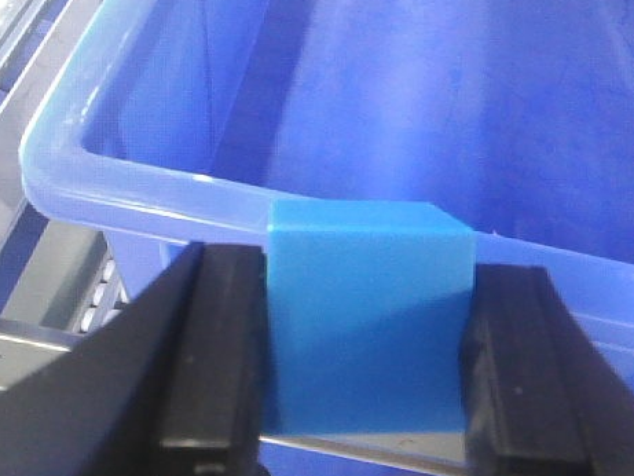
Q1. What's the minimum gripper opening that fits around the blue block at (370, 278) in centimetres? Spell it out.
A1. Three centimetres

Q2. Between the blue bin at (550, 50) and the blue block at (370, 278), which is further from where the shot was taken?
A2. The blue bin

